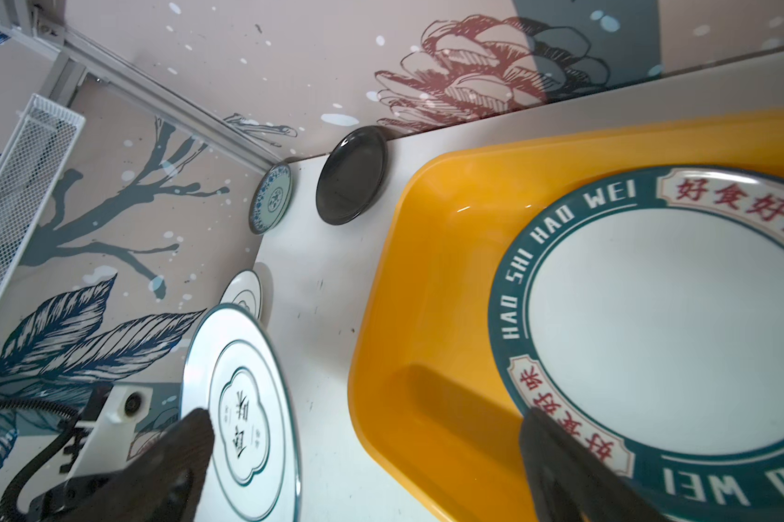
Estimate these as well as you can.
**Question:** Should a rope on the top plate at x=651, y=317 be pulled leftwards to centre it in the frame?
**Answer:** Yes.

**Question:** Is the top plate at x=651, y=317 more or less of a hazard to an arm working on the right side of the view than to one on the left?
**Answer:** More.

**Question:** For the thin-rimmed white plate at x=233, y=383 to come late in a sideways sweep across the picture, which side should the sweep start on, left or right?
**Answer:** Right.

